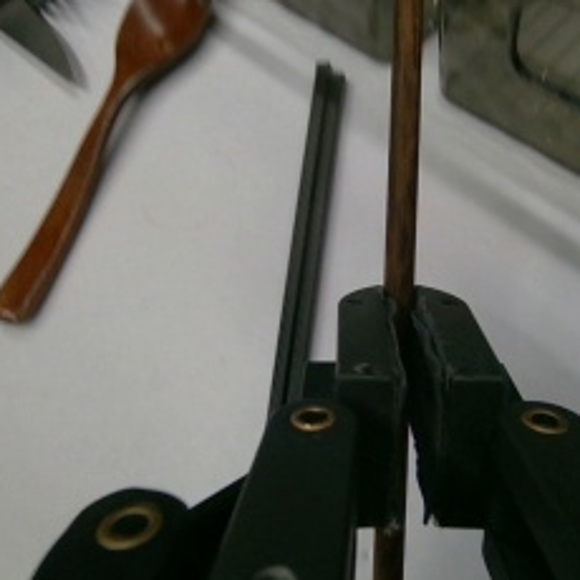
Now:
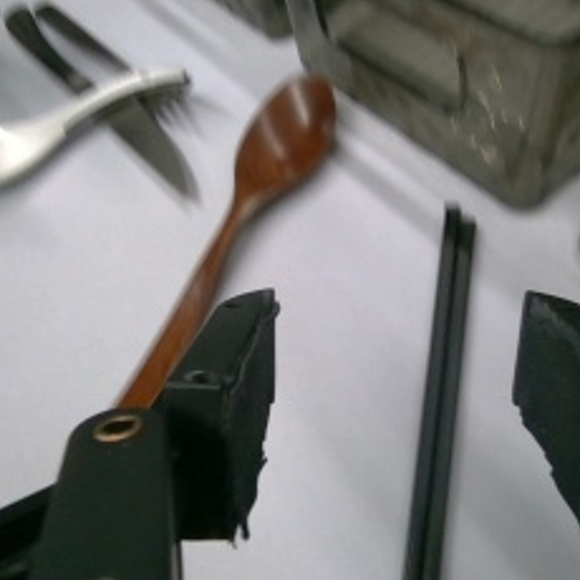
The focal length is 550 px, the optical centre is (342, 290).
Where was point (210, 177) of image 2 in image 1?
[95, 62]
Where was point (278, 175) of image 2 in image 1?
[158, 52]
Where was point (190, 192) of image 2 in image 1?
[76, 79]
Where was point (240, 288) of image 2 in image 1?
[127, 161]
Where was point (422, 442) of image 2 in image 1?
[291, 273]
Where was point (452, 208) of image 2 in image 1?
[323, 66]
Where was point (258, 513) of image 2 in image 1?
[146, 350]
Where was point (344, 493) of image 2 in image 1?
[222, 324]
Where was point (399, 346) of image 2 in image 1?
[273, 195]
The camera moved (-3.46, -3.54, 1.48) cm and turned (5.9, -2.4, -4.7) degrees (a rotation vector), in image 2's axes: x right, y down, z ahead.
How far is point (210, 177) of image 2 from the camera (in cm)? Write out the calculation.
In image 1: (95, 62)
Lens distortion: small
Corrected for the turn = (95, 62) rotated by (-5.9, 2.4, 4.7) degrees = (147, 112)
Shift in y = 112 − 177 = -65 px
Pixels from centre = 112 − 290 = -178 px
Depth = (focal length × move down − pixels from centre × move ahead) ÷ shift = (550 × (-3.54) − (-178) × 1.48) ÷ (-65) = (-1947 − (-263.44)) ÷ (-65) = -1683.56 ÷ (-65) = 25.9 cm
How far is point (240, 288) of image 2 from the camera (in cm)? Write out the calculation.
In image 1: (127, 161)
Lens distortion: small
Corrected for the turn = (127, 161) rotated by (-5.9, 2.4, 4.7) degrees = (166, 205)
Shift in y = 205 − 288 = -83 px
Pixels from centre = 205 − 290 = -85 px
Depth = (focal length × move down − pixels from centre × move ahead) ÷ shift = (550 × (-3.54) − (-85) × 1.48) ÷ (-83) = (-1947 − (-125.8)) ÷ (-83) = -1821.2 ÷ (-83) = 21.9 cm
